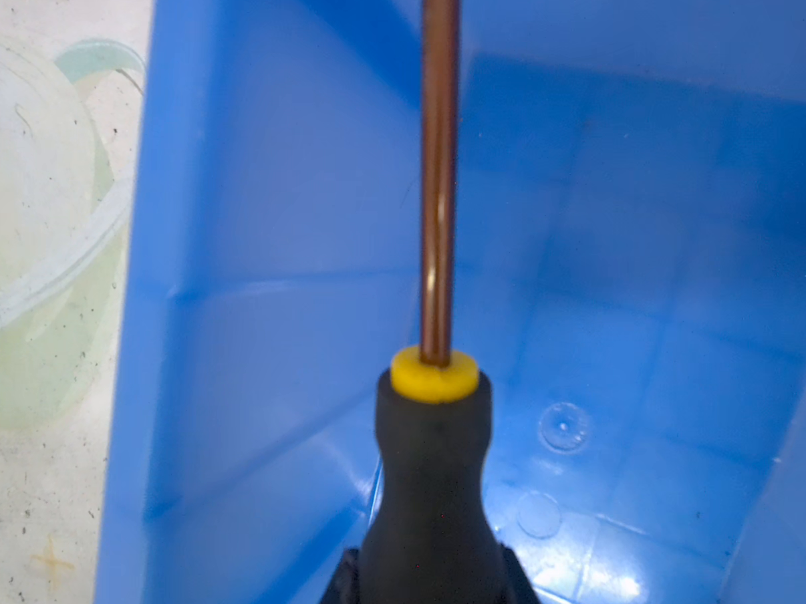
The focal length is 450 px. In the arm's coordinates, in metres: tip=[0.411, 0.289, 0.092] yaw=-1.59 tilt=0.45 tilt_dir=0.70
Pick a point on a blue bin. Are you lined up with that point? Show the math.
Blue bin: at (769, 300)
Where the gripper would land: (435, 560)
Error right in the image ≈ 0.083 m
Error up in the image ≈ 0.047 m
Image right, in the arm's axes = (cos(yaw), sin(yaw)) = (cos(-1.59), sin(-1.59)) = (-0.019, -1.000)
Image up, in the arm's axes = (-sin(yaw), cos(yaw)) = (1.000, -0.019)
Move = error right × image right + error up × image up = 0.083 × (-0.019, -1.000) + 0.047 × (1.000, -0.019) = (0.045, -0.084) m
Goal = tip + move = (0.411, 0.289) + (0.045, -0.084) = (0.456, 0.205) m
Length of the move = √(0.045² + (-0.084)²) = 0.095 m
Lined up (within 0.02 m)? 0.095 ≥ 0.02, so no
